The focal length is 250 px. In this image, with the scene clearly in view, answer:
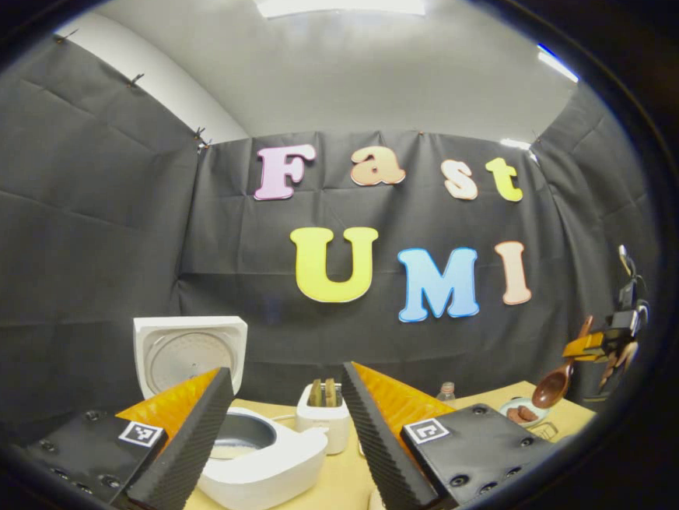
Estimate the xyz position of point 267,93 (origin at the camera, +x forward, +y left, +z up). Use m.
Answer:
(2.119, 0.668, 2.053)

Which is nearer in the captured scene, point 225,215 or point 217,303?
point 217,303

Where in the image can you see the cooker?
[262, 467]

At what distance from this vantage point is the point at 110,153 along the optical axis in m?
0.565

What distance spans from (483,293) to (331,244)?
0.708 metres

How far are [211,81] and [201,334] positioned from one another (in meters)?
2.929

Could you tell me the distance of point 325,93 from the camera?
2160 mm

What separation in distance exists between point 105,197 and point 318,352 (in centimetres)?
108.1

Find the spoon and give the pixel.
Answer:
(554,385)

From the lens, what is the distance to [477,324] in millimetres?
905

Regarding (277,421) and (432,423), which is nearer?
(432,423)

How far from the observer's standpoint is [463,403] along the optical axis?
695 millimetres

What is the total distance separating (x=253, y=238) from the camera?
103.4 centimetres

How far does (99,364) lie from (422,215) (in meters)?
1.452

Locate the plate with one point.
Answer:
(519, 412)

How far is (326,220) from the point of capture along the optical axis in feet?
3.436

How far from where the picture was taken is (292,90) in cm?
210.6

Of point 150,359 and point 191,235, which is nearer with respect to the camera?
point 150,359

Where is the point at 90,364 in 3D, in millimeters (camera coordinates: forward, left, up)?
(431, 808, -432)

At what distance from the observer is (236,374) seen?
520mm
